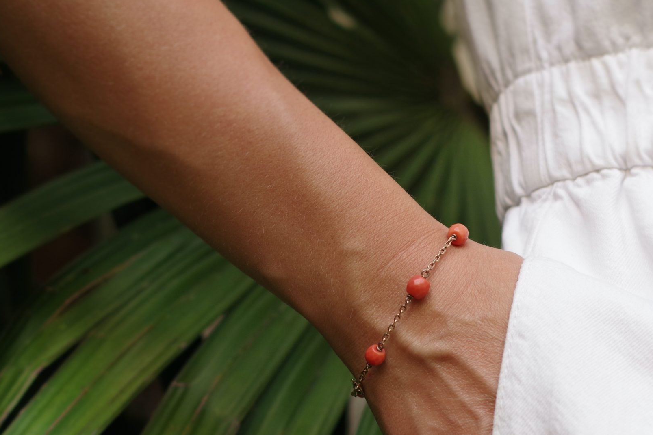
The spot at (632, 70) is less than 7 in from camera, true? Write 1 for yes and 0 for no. 0
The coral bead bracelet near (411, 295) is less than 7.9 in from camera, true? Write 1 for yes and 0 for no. 0
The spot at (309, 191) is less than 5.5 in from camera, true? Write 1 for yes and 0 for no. 0
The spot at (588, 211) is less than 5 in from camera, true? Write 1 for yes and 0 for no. 0
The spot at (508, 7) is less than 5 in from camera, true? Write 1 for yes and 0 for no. 0
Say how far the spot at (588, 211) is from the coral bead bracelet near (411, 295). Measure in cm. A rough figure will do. approx. 6 cm
